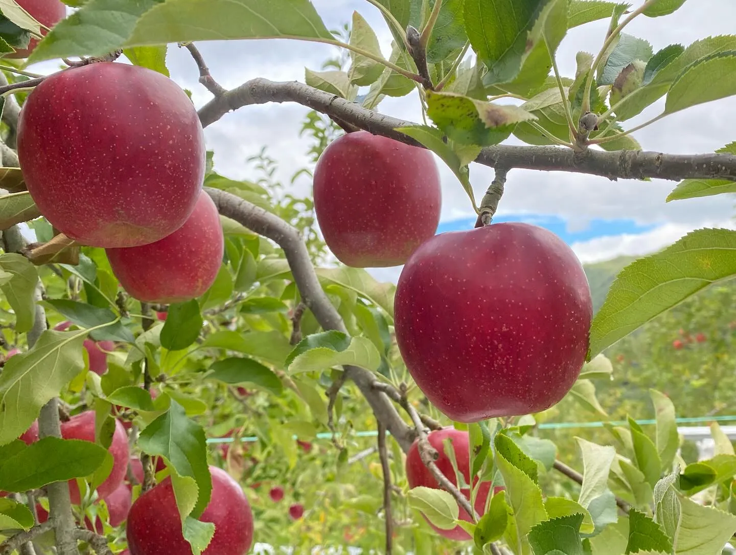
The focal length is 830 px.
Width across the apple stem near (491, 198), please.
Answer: 0.7 cm
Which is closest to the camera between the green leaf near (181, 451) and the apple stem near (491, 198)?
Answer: The apple stem
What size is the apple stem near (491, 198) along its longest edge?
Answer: 2.9 cm
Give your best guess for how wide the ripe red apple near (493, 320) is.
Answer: 9.4 cm
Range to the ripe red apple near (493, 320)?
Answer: 37.2 cm
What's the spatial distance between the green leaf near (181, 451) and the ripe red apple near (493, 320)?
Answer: 19.5 cm
